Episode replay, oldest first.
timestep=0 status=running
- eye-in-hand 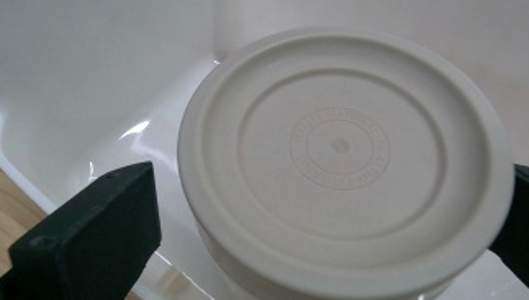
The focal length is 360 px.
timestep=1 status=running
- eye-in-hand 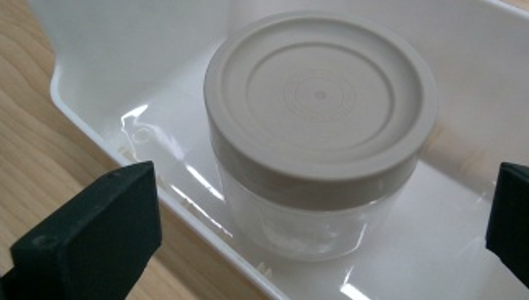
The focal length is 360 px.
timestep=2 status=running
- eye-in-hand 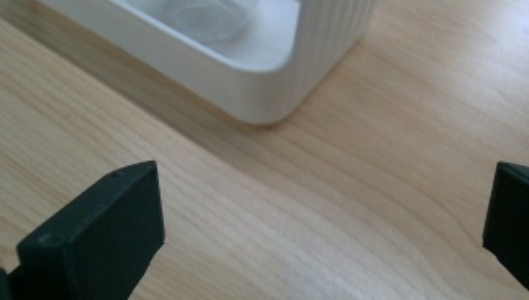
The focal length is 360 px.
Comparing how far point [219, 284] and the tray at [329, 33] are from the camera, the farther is the tray at [329, 33].
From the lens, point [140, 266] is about 3.4 in away.
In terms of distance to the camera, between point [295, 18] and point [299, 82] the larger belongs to point [295, 18].
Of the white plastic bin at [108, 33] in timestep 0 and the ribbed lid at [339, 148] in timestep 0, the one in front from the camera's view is the ribbed lid.
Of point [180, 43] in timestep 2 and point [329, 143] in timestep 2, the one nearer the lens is point [180, 43] in timestep 2.
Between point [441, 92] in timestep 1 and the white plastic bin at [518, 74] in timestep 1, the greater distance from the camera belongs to point [441, 92] in timestep 1.
